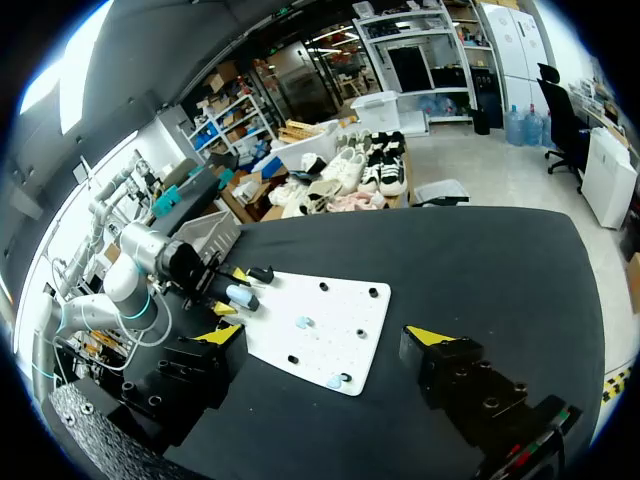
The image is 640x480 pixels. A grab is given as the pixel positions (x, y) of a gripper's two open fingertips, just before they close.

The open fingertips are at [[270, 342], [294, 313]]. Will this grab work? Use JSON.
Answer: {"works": false, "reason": "misses"}

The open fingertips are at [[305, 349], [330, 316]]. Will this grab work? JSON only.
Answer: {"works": false, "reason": "slips"}

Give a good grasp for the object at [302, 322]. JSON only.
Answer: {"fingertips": [[290, 331], [325, 323]]}

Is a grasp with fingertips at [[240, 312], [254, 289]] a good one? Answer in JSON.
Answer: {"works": true}

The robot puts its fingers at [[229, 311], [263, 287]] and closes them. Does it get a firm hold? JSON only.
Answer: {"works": false, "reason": "blocked"}

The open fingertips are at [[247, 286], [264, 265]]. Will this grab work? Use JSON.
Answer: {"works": false, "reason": "blocked"}

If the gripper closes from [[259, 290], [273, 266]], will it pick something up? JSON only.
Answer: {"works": true}

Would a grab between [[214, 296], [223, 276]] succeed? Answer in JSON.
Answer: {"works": false, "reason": "finger_hits_object"}

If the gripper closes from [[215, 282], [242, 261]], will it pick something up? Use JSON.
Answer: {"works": true}

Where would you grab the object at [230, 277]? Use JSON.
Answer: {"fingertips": [[229, 285], [239, 265]]}

